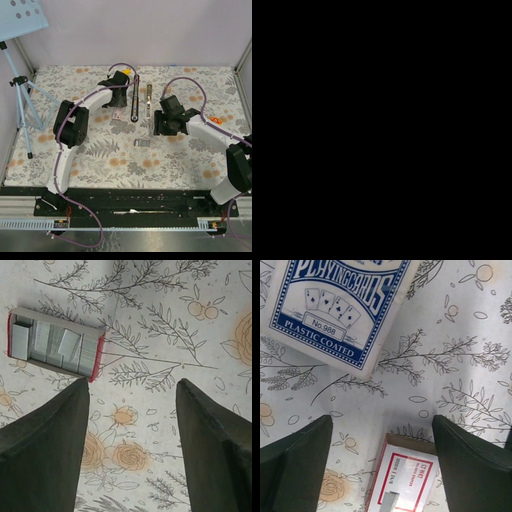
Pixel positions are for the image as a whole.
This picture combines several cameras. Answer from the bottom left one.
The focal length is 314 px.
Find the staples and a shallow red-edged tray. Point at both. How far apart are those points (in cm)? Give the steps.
Staples: at (55, 344), depth ~ 22.2 cm
Shallow red-edged tray: at (10, 337), depth ~ 22.4 cm
Offset in the image plane ~ 3.3 cm
Depth offset = 22.4 - 22.2 = 0.2 cm
Total distance = sqrt(offset in the image plane**2 + depth offset**2) = sqrt(3.3**2 + 0.2**2) = 3.3 cm
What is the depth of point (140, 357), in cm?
22.0
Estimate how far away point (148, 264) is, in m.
0.195
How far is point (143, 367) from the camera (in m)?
0.222
